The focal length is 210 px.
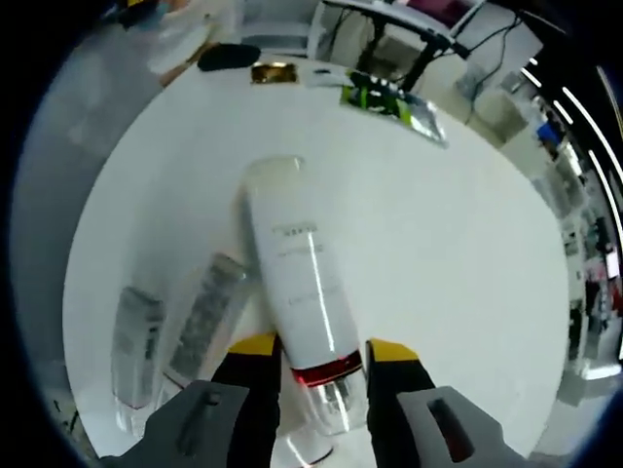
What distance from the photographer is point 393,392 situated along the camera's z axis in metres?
0.056

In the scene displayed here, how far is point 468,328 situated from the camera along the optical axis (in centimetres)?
15.7

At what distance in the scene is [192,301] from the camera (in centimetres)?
11.4

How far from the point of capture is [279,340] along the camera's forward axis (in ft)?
0.317

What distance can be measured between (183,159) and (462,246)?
28.5 centimetres

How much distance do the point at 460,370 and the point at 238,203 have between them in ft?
0.826

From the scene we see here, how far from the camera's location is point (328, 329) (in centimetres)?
9.0

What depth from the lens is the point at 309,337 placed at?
89mm

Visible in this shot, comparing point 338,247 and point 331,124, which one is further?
point 331,124

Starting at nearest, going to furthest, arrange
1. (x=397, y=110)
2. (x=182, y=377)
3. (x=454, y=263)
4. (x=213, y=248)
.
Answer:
(x=182, y=377)
(x=213, y=248)
(x=454, y=263)
(x=397, y=110)

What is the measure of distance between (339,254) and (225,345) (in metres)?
0.101

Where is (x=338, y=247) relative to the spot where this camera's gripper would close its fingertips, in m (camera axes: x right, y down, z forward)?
(-0.001, -0.053, 0.022)

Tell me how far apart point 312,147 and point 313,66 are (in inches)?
7.32

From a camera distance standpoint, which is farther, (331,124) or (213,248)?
(331,124)

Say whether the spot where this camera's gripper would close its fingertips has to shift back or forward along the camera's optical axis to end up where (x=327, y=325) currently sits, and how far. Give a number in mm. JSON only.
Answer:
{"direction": "back", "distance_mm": 37}

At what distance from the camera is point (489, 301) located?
17.4cm

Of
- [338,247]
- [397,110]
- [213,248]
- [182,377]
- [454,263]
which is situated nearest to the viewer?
[182,377]

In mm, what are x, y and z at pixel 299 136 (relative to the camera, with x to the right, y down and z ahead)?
(-23, -99, 173)

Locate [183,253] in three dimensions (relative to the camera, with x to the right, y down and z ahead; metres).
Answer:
(-0.099, 0.007, 0.121)

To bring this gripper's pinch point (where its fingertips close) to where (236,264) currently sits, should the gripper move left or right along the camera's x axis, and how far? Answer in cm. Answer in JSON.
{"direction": "left", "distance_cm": 5.9}

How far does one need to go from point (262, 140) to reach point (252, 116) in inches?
1.58

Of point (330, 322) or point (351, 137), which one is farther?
point (351, 137)

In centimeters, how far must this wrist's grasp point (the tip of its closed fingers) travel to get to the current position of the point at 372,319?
2.6

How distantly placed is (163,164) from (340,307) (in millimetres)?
189

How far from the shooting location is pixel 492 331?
16.5 cm

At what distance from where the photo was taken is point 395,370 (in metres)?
0.069

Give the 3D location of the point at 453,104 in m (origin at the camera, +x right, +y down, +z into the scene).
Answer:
(1.538, -1.652, 1.682)
